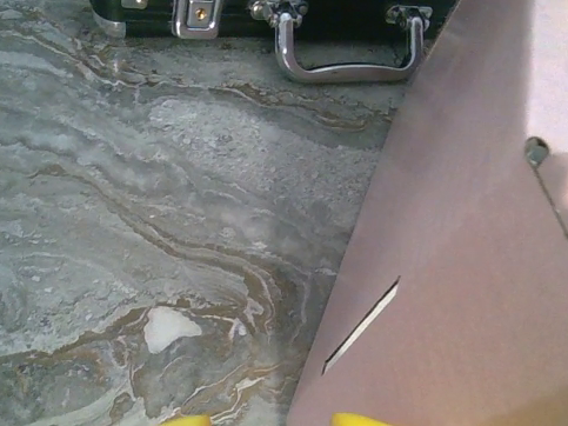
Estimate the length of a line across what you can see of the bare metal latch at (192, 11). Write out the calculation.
Real span ≈ 2.5 cm
Edges: (174, 11), (221, 11)
Span in pixels = 221 − 174 = 47 px
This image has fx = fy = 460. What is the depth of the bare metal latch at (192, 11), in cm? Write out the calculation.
Depth = focal length × real span ÷ span in pixels = 460 × 2.5 ÷ 47 = 24.5 cm
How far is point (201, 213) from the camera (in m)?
0.21
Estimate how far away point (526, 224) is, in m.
0.07
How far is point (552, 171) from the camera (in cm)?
6.5
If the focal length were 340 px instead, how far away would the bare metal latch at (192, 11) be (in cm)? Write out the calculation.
Depth = focal length × real span ÷ span in pixels = 340 × 2.5 ÷ 47 = 18.1 cm
